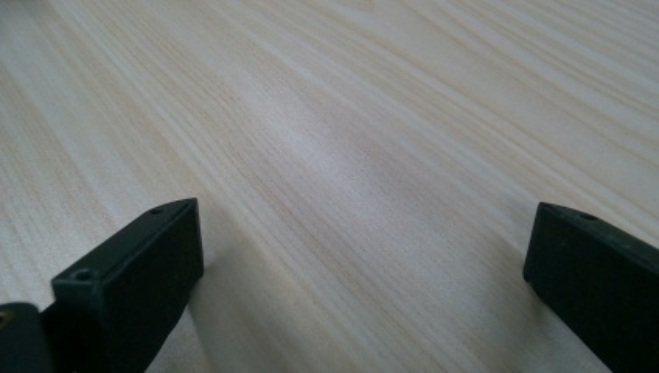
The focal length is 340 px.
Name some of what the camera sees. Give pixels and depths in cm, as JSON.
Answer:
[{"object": "tabletop", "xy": [350, 233], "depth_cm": 10.2}]

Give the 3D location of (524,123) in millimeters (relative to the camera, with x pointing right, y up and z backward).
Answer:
(70, 23, -121)

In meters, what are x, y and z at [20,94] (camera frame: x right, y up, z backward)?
(-0.119, 0.036, -0.130)

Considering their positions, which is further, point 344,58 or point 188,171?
point 344,58

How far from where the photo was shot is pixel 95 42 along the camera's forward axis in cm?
14.3

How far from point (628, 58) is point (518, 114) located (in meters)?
0.058

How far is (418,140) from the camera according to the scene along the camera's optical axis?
118 millimetres

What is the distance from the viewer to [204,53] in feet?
0.454

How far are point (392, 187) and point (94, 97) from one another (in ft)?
0.386

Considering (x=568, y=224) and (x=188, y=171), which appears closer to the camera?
(x=568, y=224)

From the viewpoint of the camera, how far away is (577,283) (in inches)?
2.70

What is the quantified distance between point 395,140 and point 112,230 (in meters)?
0.095

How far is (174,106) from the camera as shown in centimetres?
12.6

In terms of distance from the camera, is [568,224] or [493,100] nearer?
[568,224]

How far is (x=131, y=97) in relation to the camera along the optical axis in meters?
0.128

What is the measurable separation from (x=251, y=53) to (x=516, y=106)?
10.5 centimetres

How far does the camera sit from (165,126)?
0.121m

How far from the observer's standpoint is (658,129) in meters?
0.119
